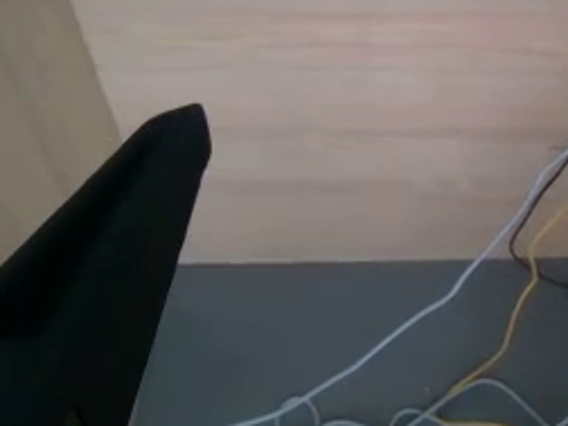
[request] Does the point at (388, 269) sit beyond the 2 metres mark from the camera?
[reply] no
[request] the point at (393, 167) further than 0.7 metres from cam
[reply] yes
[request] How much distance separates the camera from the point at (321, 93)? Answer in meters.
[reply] 0.965
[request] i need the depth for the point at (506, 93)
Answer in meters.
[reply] 0.925
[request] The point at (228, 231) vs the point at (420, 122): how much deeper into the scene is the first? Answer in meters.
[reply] 0.223
